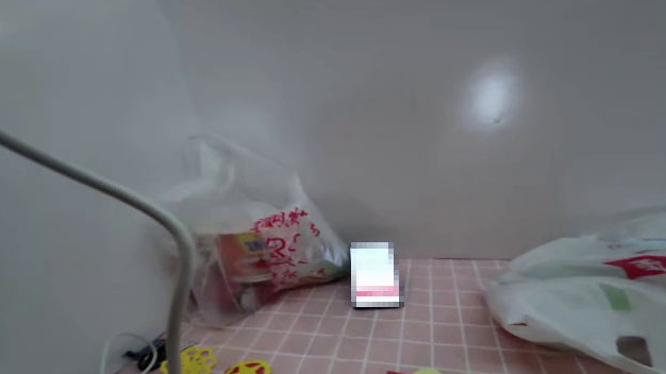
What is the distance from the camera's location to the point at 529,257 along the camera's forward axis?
485mm

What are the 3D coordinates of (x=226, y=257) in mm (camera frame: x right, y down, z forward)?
(-159, 136, 473)

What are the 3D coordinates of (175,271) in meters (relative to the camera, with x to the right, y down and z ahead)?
(-0.236, 0.163, 0.468)

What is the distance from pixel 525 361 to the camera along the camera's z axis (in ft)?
1.068

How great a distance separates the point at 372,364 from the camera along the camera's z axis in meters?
0.339

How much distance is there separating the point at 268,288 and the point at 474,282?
34.2 cm

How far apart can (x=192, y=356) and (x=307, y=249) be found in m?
0.251

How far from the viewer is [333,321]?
1.437 feet

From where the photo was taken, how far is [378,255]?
0.559 metres

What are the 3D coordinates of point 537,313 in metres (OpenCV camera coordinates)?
(0.209, 0.166, 0.304)

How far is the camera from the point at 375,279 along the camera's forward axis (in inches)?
20.56

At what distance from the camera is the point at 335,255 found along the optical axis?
20.63 inches

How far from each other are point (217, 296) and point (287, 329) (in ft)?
0.420

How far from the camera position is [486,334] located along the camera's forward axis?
38.2cm

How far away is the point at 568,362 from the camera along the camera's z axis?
321 mm
